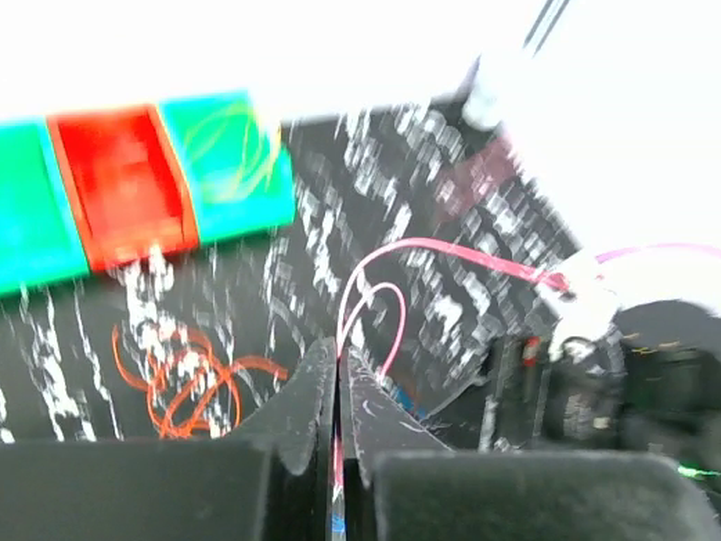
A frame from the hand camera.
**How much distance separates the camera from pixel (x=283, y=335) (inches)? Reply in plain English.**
About 24.5 in from the camera.

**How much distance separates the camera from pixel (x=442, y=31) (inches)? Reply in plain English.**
About 30.6 in from the camera.

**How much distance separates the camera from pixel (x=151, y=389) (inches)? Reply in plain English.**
About 21.9 in from the camera.

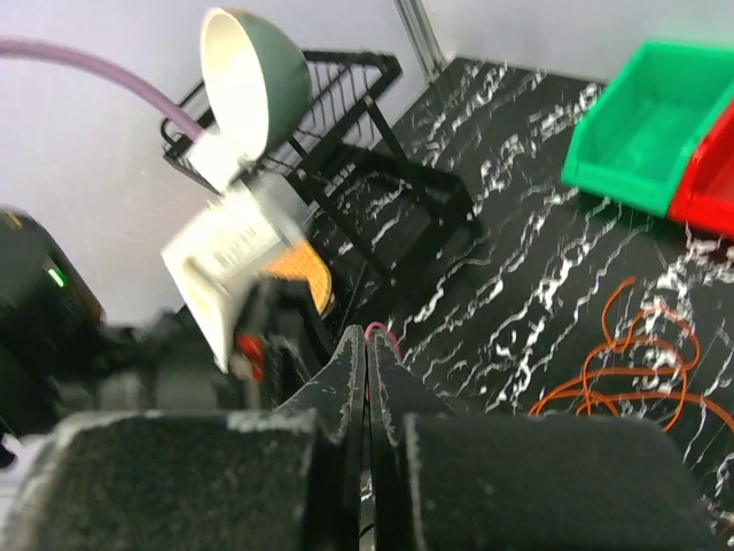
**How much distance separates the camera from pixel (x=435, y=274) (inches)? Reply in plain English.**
About 22.9 in from the camera.

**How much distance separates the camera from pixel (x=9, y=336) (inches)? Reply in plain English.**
About 6.1 in from the camera.

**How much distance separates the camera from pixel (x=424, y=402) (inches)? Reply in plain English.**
About 3.4 in from the camera.

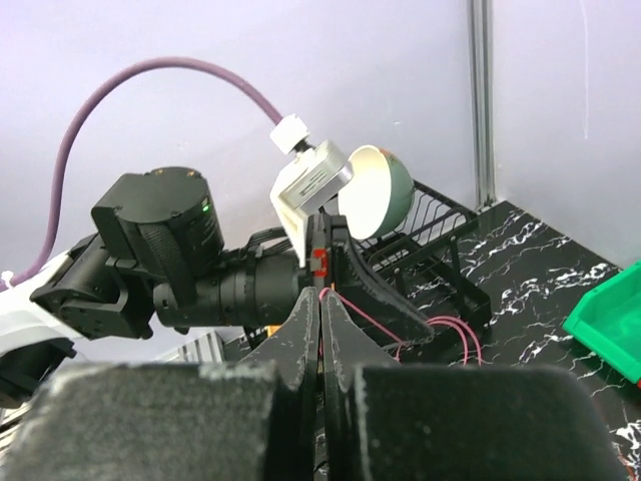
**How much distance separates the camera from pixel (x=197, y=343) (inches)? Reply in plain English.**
About 34.4 in from the camera.

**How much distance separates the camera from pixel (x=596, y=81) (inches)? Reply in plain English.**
About 22.9 in from the camera.

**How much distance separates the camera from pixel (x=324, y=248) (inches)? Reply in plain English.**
About 9.8 in from the camera.

